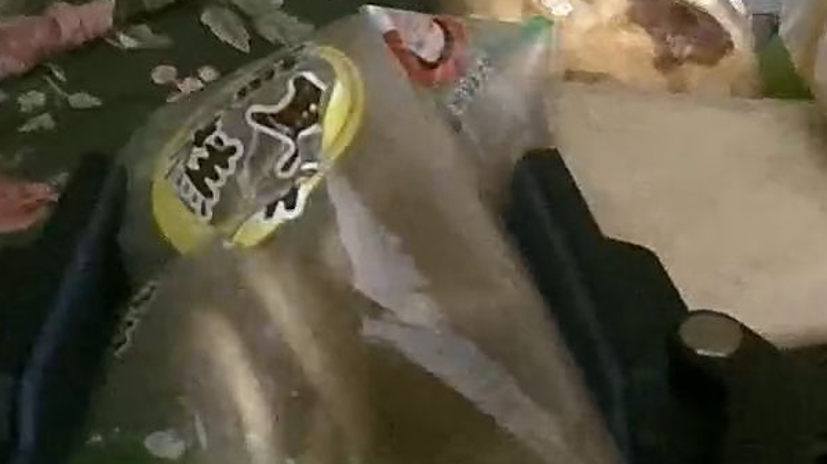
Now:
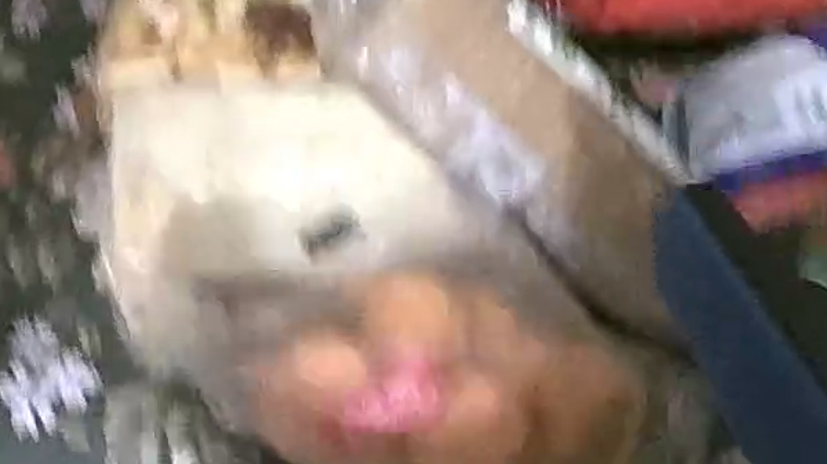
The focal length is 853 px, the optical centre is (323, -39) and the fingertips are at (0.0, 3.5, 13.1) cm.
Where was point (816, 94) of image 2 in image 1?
out of view
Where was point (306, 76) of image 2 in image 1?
[717, 86]
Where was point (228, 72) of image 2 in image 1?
[627, 71]
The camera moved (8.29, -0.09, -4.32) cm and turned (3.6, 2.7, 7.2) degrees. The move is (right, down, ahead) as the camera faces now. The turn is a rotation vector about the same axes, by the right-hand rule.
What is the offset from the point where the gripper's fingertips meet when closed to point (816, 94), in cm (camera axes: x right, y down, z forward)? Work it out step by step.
In image 1: out of view, so can't triangulate
Depth ≈ 14.5 cm
Right of the camera ≈ 9.6 cm
Down from the camera ≈ 2.6 cm
From the fingertips = (right, down, depth) - fingertips = (9.6, 2.6, 14.5) - (0.0, 3.5, 13.1) = (9.6, -0.9, 1.4) cm
Would the fingertips close on that exact spot? no
